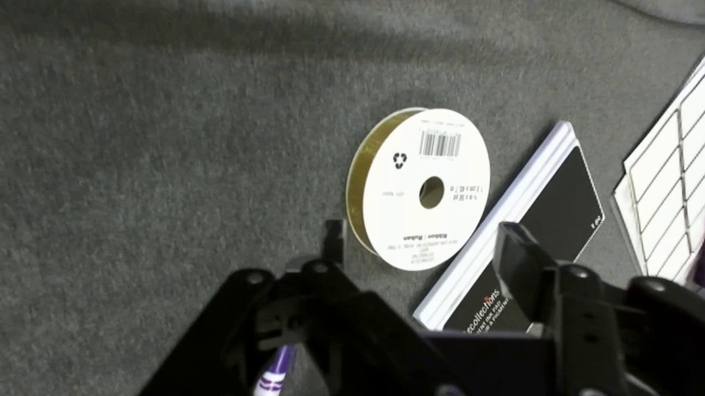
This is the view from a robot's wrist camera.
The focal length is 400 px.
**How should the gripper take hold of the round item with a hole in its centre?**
It should grip the item gently by its two flat faces or its outer rims, so that the material wound on it is not crushed.

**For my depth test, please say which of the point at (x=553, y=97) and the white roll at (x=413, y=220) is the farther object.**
point at (x=553, y=97)

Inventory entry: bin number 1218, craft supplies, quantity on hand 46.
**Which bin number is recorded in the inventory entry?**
Bin number 1218

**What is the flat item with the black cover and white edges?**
An ink pad

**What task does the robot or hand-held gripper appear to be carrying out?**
It appears to be reaching over craft supplies on a grey cloth, possibly to pick one up.

